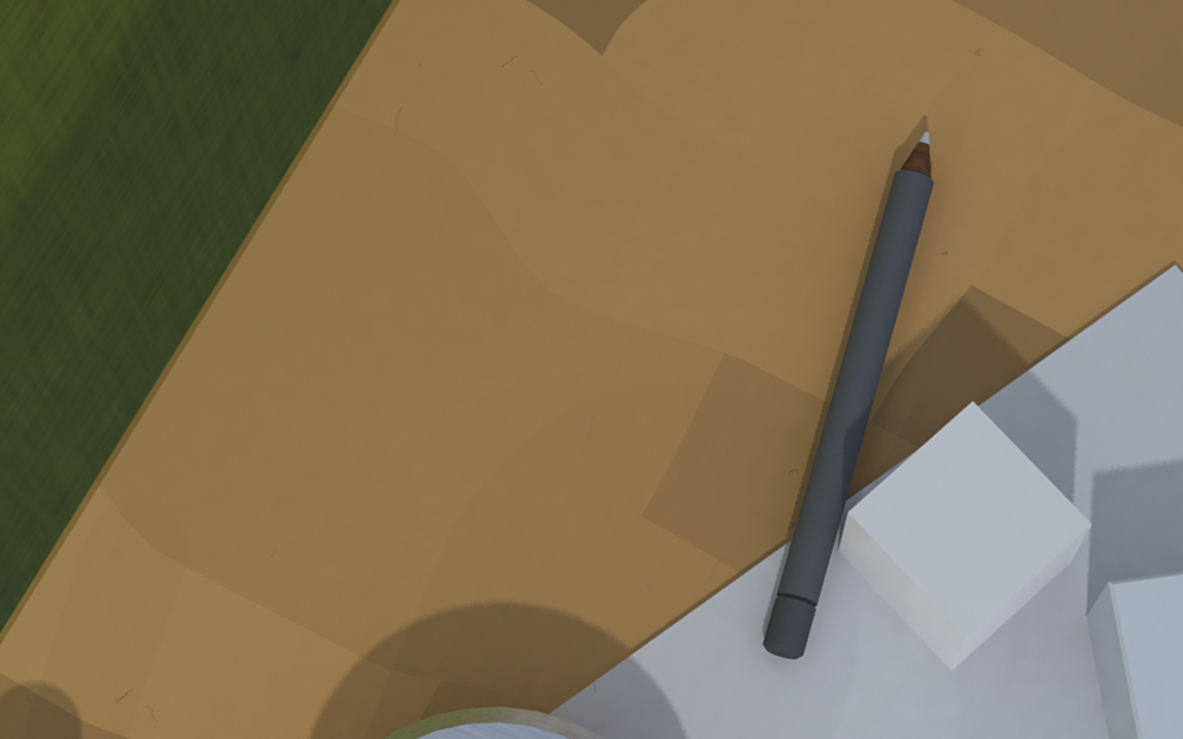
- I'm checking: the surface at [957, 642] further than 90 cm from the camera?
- No
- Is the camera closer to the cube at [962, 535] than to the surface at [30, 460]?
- Yes
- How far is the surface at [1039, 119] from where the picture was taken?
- 75.7 cm
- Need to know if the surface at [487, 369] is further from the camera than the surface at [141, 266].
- No
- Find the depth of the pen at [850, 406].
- 72.7 cm
